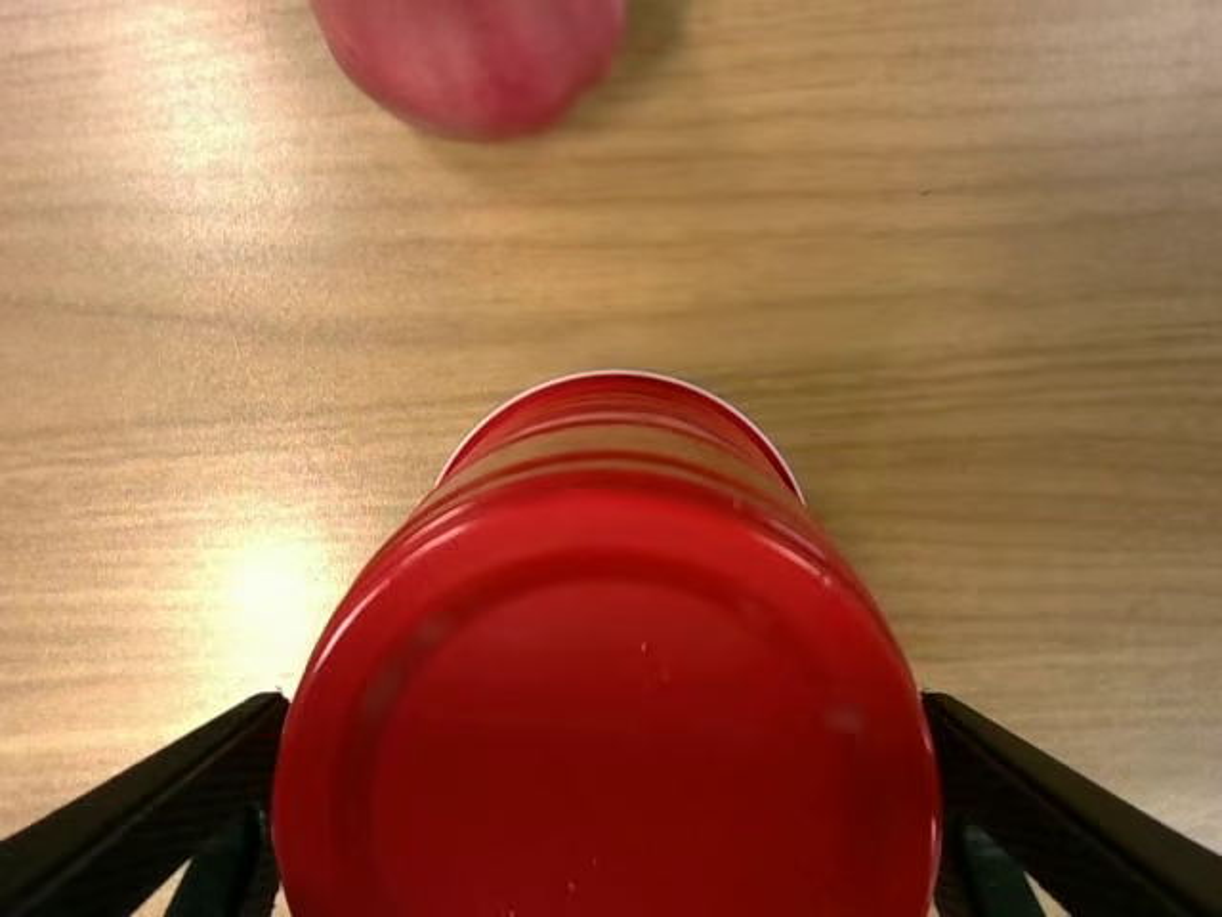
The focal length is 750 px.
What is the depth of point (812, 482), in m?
0.179
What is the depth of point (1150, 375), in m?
0.176
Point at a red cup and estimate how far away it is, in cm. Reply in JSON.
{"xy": [611, 709], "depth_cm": 7.1}
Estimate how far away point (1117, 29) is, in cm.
17.2
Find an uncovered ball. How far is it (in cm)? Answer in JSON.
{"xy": [468, 58], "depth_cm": 13.7}
